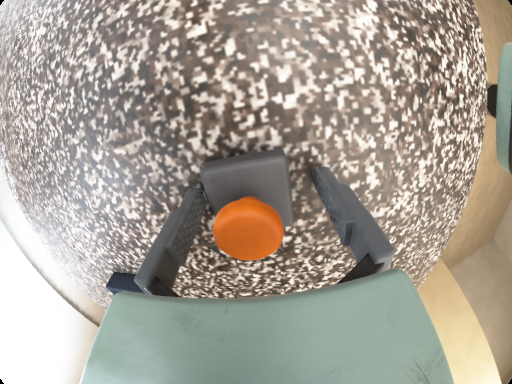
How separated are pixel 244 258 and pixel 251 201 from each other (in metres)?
0.033

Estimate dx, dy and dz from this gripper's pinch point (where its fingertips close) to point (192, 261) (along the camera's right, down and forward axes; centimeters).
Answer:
(-6.6, 7.5, 4.5)

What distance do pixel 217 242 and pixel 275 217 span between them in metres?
0.032

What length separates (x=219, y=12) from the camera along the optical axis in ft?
0.249

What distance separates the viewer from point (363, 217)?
0.073 m

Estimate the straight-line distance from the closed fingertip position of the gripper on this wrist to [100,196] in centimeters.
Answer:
15.2

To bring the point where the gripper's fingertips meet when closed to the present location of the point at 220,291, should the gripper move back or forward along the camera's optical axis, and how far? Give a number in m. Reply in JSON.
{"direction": "forward", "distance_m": 0.073}

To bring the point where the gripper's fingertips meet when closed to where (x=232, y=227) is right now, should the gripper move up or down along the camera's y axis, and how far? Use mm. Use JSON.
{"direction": "down", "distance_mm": 20}

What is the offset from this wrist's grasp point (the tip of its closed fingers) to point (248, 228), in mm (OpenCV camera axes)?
(-5, 21, -48)

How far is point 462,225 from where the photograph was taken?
4.680 feet

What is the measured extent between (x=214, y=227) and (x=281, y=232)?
3.2 centimetres

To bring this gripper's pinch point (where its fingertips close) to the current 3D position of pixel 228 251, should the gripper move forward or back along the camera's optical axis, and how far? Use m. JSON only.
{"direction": "back", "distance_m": 0.039}

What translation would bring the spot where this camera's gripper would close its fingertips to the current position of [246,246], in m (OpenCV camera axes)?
(-0.006, 0.031, -0.042)

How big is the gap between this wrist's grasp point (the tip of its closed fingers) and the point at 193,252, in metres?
0.095

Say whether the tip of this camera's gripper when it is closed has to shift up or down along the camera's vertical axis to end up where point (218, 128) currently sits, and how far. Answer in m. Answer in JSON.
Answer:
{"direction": "up", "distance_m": 0.036}

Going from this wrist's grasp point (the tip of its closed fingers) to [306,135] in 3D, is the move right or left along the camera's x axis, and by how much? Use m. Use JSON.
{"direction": "right", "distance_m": 0.031}

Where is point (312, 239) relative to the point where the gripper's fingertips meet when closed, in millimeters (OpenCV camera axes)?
(49, 46, 26)

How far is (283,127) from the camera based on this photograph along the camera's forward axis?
114 millimetres

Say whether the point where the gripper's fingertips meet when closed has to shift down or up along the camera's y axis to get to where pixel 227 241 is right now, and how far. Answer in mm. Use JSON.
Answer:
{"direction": "down", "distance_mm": 28}

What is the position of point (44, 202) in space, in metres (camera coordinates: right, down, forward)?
(-0.300, 0.015, 0.150)
